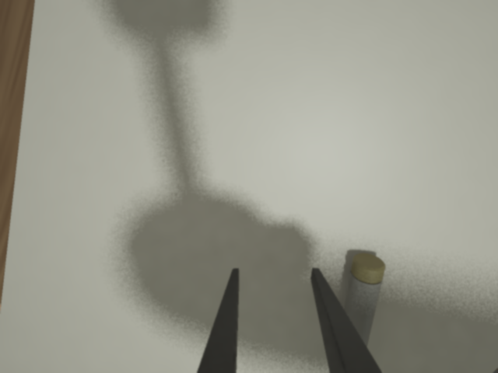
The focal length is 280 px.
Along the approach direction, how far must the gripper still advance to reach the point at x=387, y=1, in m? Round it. 0.06
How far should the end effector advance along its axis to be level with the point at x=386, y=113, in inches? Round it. 2
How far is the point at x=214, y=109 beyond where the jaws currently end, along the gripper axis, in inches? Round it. 2
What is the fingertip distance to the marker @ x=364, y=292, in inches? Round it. 2
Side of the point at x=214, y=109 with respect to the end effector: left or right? left
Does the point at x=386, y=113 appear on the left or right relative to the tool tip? right
